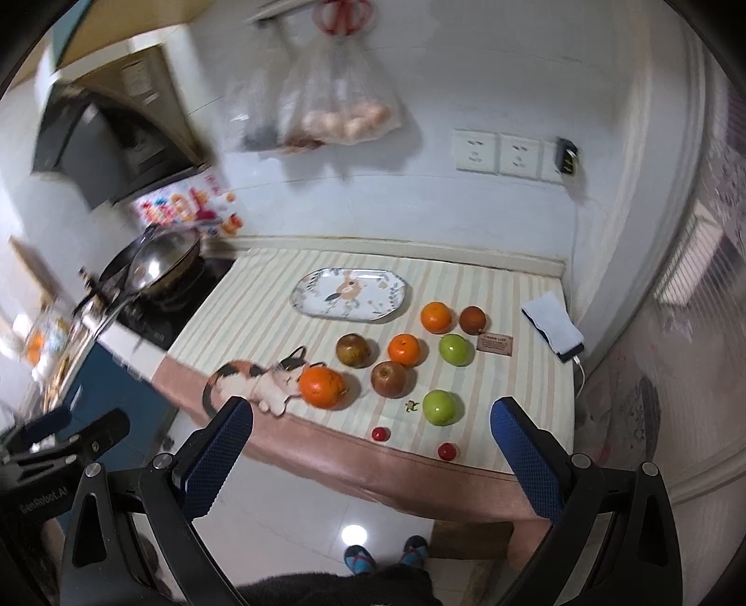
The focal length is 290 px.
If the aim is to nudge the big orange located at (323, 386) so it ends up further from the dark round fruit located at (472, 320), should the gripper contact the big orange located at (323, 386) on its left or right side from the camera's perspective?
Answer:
Right.
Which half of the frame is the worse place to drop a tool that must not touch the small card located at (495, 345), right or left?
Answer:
Right.
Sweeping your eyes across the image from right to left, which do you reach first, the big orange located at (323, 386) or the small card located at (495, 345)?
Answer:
The small card.
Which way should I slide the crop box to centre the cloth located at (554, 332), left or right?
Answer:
Right.
